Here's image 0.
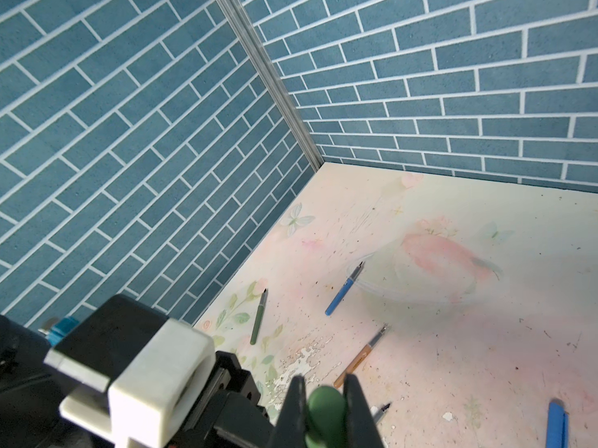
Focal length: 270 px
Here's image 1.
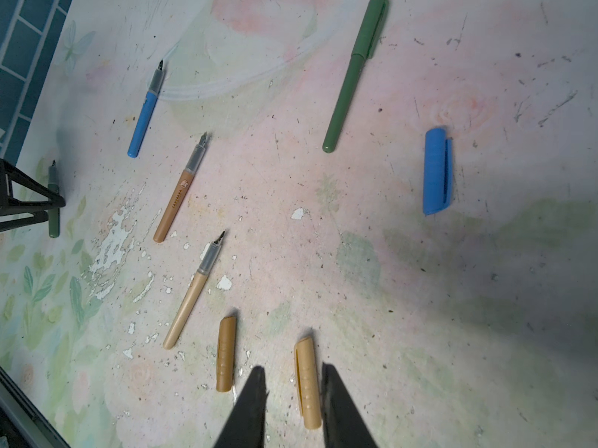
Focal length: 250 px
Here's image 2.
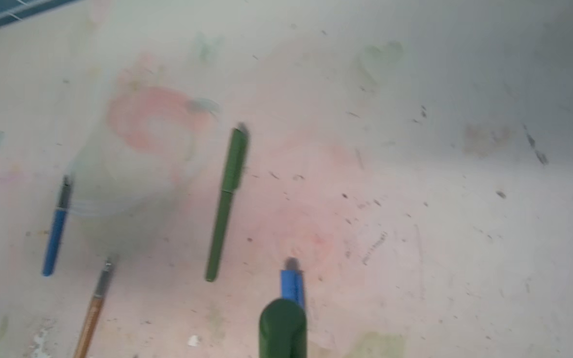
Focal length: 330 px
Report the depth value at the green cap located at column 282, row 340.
8.3 cm.
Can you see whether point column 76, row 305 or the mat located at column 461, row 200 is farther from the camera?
Point column 76, row 305.
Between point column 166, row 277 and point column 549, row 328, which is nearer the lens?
Point column 549, row 328.
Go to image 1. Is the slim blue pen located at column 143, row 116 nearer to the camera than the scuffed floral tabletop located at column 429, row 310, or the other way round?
The scuffed floral tabletop.
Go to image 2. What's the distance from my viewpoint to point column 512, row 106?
23.8 cm.
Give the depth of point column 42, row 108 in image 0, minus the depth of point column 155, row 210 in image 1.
22.5 cm.
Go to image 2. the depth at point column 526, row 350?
20.2 cm.
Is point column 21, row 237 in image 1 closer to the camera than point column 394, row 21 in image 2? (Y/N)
N.
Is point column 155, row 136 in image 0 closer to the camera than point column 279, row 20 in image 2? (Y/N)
N.
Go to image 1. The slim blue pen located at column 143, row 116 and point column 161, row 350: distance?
26.6 cm.
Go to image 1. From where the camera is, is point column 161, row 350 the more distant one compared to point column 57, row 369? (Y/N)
N.
